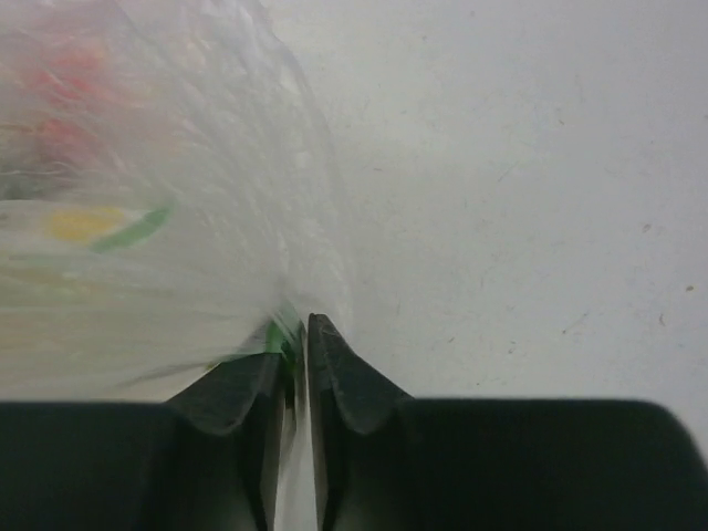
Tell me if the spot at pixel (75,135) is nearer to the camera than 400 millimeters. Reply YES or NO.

YES

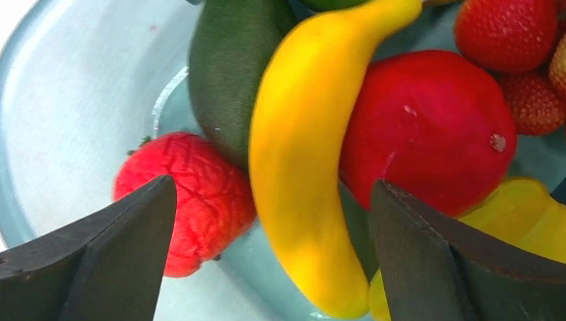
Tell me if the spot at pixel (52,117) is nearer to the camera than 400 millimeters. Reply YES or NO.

YES

